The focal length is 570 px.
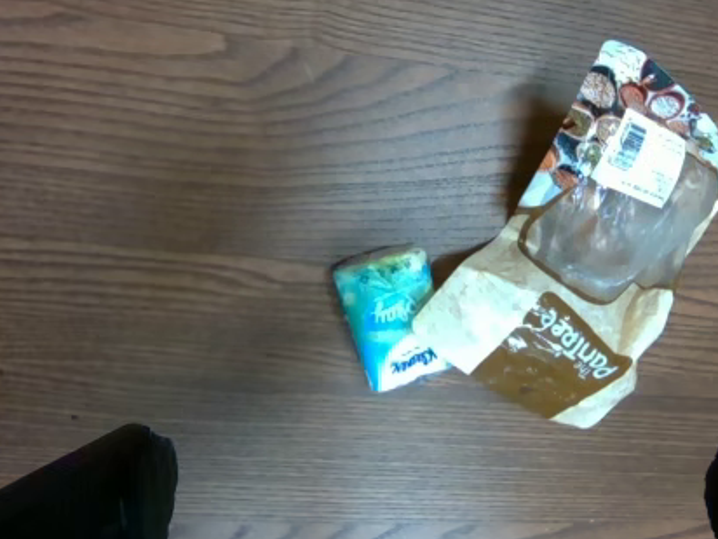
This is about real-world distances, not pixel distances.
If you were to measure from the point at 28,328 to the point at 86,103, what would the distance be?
0.416 ft

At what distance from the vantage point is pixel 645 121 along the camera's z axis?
268 mm

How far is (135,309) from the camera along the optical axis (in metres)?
0.338

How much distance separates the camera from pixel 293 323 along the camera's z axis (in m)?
0.342

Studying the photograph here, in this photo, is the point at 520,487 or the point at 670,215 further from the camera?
the point at 520,487

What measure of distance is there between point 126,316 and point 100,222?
0.054m

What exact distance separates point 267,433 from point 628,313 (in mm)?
224

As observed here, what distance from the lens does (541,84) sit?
0.330m

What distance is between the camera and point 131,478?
3.69 inches

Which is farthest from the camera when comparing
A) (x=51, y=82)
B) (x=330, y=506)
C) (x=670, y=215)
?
(x=330, y=506)

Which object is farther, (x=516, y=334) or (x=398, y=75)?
(x=398, y=75)

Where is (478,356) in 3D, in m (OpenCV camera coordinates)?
(0.065, 0.047, 0.303)

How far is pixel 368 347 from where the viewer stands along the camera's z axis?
319 mm

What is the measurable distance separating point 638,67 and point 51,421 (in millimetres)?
368

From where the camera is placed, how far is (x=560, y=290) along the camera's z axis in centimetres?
30.0

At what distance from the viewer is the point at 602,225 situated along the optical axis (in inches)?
11.65

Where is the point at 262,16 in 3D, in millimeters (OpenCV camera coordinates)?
(-52, -140, 321)

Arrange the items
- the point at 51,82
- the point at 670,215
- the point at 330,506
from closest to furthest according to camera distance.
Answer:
the point at 670,215 < the point at 51,82 < the point at 330,506

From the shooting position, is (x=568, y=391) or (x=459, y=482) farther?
(x=459, y=482)

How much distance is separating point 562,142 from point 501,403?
0.168 m

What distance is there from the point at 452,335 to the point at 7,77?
0.888 ft

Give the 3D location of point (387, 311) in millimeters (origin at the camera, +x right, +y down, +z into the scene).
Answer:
(17, 23, 312)

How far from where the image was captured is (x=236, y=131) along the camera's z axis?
328mm
